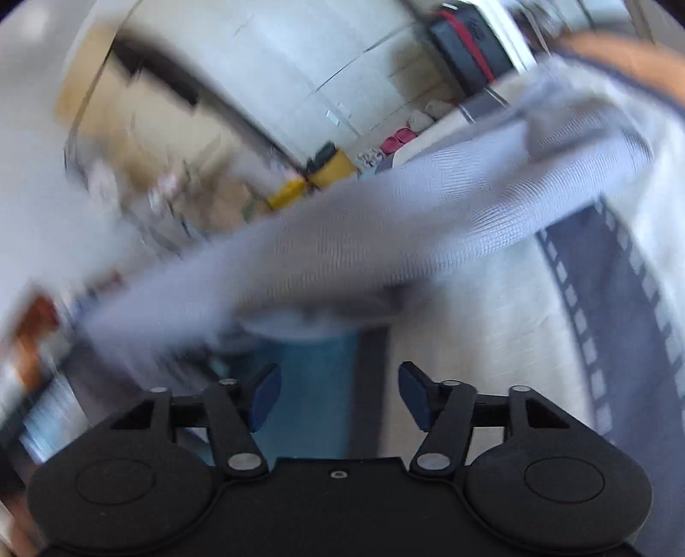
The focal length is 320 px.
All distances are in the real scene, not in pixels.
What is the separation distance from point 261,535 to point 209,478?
0.055 feet

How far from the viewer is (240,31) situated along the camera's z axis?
118.1cm

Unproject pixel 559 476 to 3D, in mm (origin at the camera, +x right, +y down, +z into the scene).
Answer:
(45, 36, 46)

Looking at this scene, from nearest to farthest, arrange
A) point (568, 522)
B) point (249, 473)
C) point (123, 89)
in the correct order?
point (568, 522), point (249, 473), point (123, 89)

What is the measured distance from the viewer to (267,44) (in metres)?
1.266

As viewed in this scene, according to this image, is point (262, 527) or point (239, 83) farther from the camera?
point (239, 83)

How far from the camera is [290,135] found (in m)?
1.599

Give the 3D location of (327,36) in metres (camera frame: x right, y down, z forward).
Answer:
(-0.056, -1.398, 1.282)

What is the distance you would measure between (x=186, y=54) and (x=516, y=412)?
1897mm

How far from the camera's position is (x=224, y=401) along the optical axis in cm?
8.0

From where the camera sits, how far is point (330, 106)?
1538 millimetres

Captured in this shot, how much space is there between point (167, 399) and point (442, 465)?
7.2 cm

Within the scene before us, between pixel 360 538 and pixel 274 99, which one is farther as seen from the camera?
pixel 274 99

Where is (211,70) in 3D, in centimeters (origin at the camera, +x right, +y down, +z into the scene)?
(-66.2, -119.9, 126.3)

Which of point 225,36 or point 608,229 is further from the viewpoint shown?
point 225,36

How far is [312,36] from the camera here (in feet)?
4.182

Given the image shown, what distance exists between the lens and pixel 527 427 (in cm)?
6.3

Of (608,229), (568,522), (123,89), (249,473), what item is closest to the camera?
(568,522)

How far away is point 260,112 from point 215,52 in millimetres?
452

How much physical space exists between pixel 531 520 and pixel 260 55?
1881 mm

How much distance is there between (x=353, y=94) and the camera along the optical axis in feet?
4.842

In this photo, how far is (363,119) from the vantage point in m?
1.569

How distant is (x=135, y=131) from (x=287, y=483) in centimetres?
191.1
